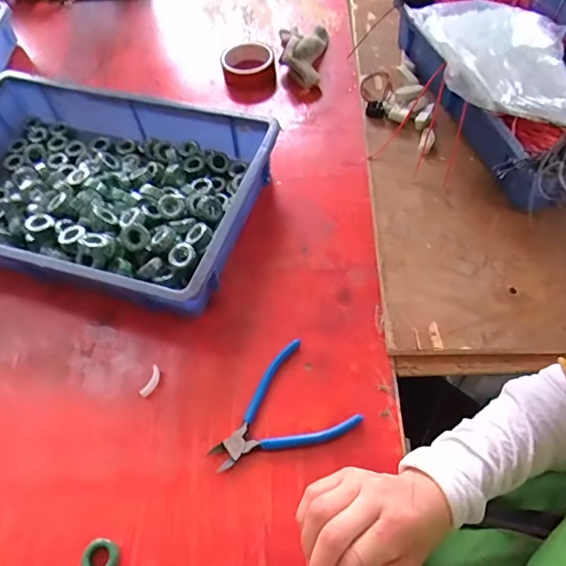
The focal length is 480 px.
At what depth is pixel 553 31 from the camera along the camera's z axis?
68.0cm

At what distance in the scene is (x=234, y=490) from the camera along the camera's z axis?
457mm

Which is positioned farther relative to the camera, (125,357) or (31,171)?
(31,171)

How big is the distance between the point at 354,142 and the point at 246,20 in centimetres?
37.9

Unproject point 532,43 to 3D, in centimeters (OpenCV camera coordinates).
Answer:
(33.4, -32.1, 62.4)

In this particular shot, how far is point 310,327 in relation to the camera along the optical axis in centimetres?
55.0

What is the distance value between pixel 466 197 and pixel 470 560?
0.419 metres

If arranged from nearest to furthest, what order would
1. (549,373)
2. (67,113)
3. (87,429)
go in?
(549,373), (87,429), (67,113)

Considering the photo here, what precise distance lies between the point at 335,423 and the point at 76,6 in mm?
941

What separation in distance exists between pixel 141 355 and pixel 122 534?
0.182 meters

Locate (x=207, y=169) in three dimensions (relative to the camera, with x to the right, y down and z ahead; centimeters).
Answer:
(-10.4, -15.7, 66.4)

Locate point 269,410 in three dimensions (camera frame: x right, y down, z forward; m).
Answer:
(-0.014, 0.134, 0.499)

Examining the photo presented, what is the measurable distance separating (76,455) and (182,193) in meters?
0.320

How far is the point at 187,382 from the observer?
1.730 feet

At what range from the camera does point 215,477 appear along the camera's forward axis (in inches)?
18.26

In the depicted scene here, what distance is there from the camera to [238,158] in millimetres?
687

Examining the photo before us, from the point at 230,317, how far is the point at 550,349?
359 mm

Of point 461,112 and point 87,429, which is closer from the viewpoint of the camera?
point 87,429

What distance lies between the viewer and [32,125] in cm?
74.8

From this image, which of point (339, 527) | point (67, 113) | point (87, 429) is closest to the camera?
point (339, 527)

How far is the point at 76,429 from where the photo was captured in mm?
503

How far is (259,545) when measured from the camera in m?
0.432

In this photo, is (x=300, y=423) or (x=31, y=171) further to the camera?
(x=31, y=171)
